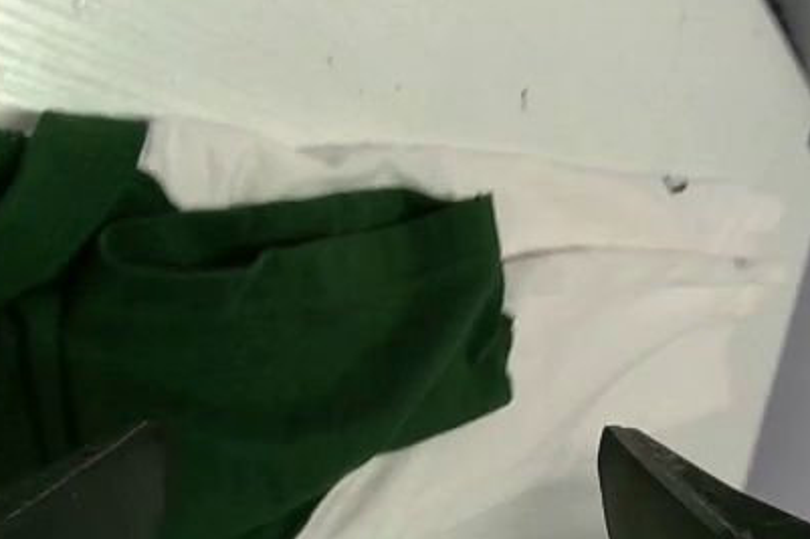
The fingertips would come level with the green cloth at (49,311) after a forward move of 5.0 cm.
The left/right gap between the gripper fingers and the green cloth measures 8.5 cm left.
